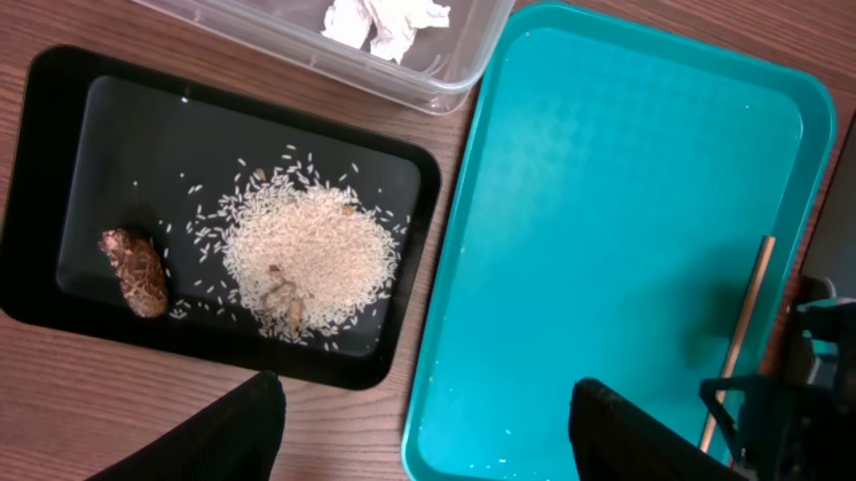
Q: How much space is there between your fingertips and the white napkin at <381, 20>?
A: Distance is 10.6in.
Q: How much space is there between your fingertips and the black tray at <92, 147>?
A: Distance is 13.4in.
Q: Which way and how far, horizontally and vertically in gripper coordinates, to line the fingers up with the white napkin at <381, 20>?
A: Go 1.3in to the left and 3.1in up.
